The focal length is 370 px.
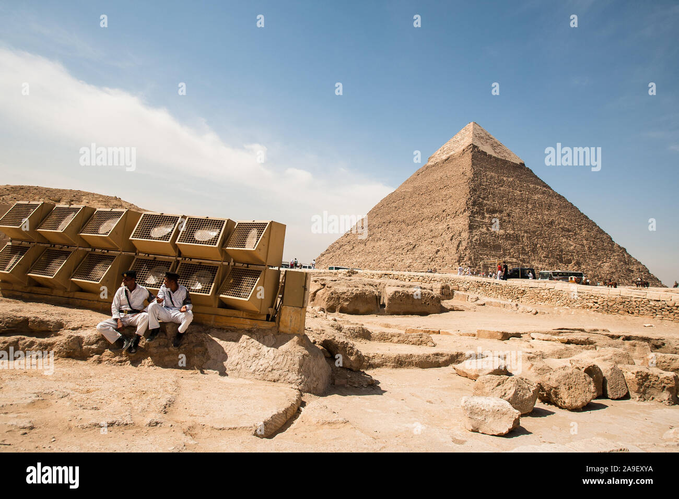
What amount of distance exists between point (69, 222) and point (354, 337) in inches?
206

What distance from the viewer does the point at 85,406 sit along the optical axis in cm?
287

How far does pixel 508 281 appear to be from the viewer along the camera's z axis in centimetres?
2520

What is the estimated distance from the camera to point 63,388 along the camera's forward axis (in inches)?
124

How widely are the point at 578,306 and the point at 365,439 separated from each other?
19509mm

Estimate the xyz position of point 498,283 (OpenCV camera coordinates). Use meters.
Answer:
(10.49, 2.26, 24.55)

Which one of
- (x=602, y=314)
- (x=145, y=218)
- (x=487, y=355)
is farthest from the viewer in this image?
(x=602, y=314)

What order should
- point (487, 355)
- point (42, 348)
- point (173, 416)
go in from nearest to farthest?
1. point (173, 416)
2. point (42, 348)
3. point (487, 355)

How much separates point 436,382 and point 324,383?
76.8 inches

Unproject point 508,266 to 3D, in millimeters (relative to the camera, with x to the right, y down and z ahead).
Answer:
(29748, 2989, 65500)

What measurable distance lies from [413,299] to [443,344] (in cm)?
574

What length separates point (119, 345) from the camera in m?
4.03

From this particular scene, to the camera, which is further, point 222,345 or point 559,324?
point 559,324

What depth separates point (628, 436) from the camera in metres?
4.03

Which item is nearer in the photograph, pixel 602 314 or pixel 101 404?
pixel 101 404

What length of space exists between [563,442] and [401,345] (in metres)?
4.02

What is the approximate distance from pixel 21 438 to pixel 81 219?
3.64 meters

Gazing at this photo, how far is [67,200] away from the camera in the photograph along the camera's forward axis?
14.4 metres

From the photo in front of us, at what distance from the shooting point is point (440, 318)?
43.4 feet

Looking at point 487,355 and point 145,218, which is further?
point 487,355

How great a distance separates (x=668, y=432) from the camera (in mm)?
3949

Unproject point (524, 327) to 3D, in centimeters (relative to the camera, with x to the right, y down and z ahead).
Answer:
(595, 251, 1195)
